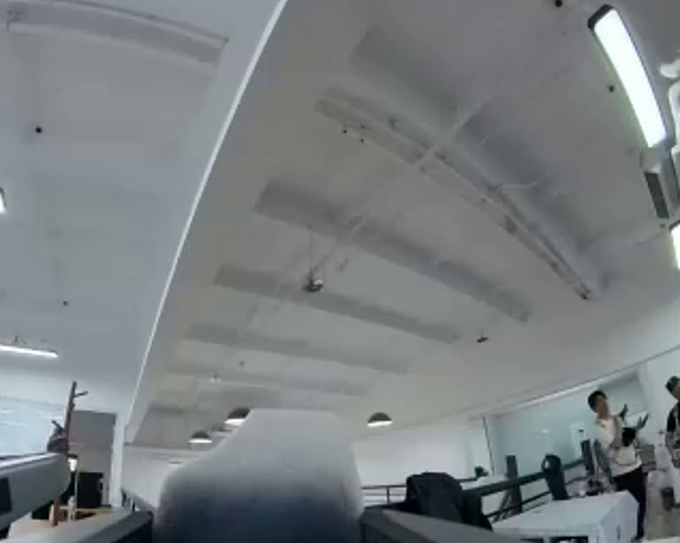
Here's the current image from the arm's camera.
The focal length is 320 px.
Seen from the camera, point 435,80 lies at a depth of 7.4 ft.
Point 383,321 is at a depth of 17.2 ft.
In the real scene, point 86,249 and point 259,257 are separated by 6.8 ft, point to point.
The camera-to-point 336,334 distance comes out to 18.3 ft.
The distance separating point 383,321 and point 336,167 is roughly 9.6 ft.
